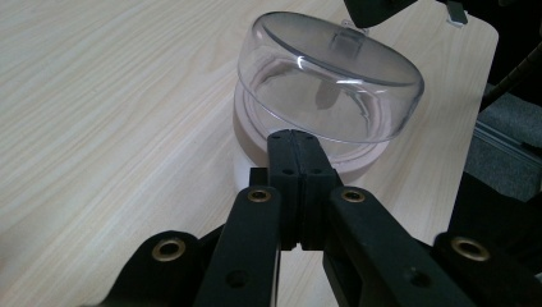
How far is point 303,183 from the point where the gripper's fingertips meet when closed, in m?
0.029

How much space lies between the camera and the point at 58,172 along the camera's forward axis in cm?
19.8

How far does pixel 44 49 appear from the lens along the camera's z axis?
25.4cm

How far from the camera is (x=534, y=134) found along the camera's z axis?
1198 mm

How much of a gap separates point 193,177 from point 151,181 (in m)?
0.030

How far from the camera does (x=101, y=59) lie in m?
0.256

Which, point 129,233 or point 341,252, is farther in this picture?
point 129,233

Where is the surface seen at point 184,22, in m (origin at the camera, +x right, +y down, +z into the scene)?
(-0.092, -0.141, 0.295)

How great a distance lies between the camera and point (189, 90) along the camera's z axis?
0.249 m

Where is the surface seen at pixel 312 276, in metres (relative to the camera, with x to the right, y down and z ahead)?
(0.027, 0.081, 0.182)

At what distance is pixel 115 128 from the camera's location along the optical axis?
0.221 meters

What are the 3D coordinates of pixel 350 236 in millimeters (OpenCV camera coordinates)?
(18, 19, 63)

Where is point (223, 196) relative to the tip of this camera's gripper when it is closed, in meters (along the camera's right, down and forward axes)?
(-0.045, 0.024, 0.089)

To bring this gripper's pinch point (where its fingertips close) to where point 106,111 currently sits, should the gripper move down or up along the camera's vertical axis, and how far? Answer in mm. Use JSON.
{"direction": "up", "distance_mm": 42}

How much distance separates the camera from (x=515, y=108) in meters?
1.271

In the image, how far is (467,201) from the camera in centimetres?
31.0

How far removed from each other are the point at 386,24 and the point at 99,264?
37.5 cm

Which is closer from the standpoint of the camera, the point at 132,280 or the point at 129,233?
the point at 132,280

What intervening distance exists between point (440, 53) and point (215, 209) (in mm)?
312

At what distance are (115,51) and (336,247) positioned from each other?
10.99 inches

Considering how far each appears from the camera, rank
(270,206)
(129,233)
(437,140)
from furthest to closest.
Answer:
1. (437,140)
2. (129,233)
3. (270,206)

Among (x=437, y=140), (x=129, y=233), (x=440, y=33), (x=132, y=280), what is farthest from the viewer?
(x=440, y=33)

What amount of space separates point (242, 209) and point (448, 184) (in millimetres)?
225

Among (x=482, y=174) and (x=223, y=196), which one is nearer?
(x=223, y=196)

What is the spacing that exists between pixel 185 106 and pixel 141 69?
0.061 meters

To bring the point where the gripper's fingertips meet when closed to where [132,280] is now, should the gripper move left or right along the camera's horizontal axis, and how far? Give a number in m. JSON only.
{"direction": "left", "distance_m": 0.036}

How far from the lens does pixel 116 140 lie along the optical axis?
0.216 metres
